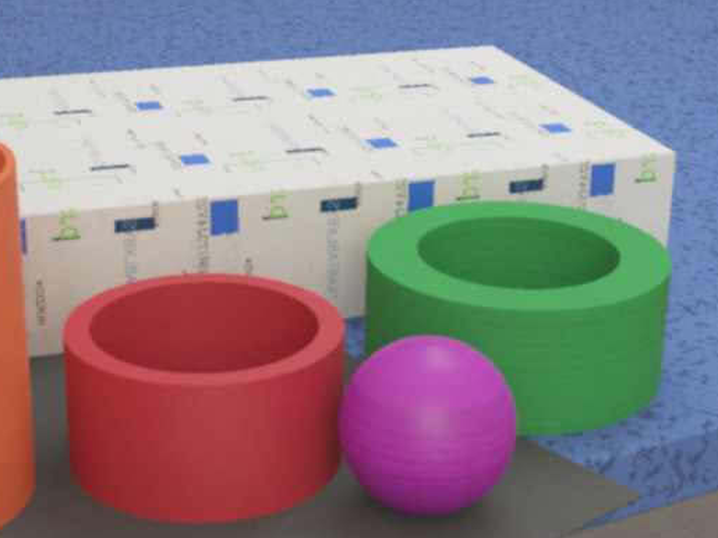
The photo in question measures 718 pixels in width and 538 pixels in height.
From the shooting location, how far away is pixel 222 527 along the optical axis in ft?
1.71

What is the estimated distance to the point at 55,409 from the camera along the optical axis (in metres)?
0.60

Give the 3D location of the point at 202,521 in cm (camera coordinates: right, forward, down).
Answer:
(-4.9, 52.4, 8.0)

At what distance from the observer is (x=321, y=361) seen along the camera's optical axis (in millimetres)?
527

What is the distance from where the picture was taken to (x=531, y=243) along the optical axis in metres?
0.66

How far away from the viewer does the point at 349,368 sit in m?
0.63

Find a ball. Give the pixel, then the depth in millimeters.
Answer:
[427, 425], 499 millimeters

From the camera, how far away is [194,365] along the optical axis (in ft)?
1.95

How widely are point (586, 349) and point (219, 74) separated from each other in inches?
11.66

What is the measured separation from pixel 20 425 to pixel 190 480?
0.06 m

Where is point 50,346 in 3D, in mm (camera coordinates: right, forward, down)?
(-118, 636, 30)

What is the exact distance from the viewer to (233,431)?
1.686 ft

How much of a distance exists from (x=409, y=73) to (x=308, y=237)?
182 millimetres

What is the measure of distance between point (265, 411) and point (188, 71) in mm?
327

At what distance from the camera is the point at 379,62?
831 millimetres
